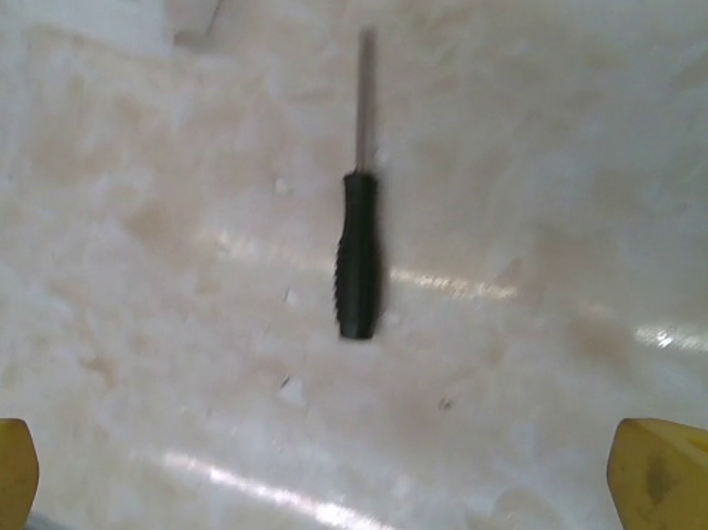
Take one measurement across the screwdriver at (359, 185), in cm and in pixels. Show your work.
Physical span ≈ 12.9 cm
Endpoints: (359, 66), (359, 340)
Span in pixels = 340 - 66 = 274 px
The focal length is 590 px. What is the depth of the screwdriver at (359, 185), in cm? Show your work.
Distance = focal length · physical span / span in pixels = 590 · 12.9 / 274 = 27.8 cm
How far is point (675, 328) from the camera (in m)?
0.223
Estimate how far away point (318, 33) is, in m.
0.291
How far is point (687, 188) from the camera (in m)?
0.227
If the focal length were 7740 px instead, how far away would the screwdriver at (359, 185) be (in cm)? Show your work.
Distance = focal length · physical span / span in pixels = 7740 · 12.9 / 274 = 364.4 cm
